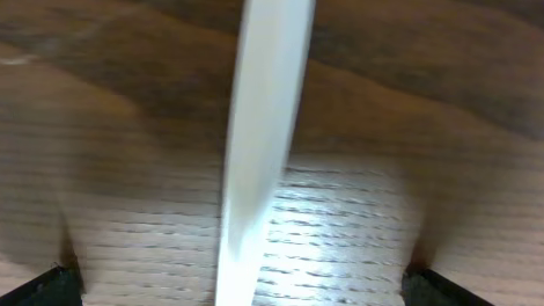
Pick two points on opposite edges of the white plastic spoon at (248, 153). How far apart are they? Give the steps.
Real span ≈ 1.2 cm
Edges: (227, 150), (285, 160)
Span in the image = √((285 - 227)² + (160 - 150)²) = 59 px
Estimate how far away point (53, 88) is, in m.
0.074
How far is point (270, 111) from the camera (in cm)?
7.4
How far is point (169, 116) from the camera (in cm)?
7.6
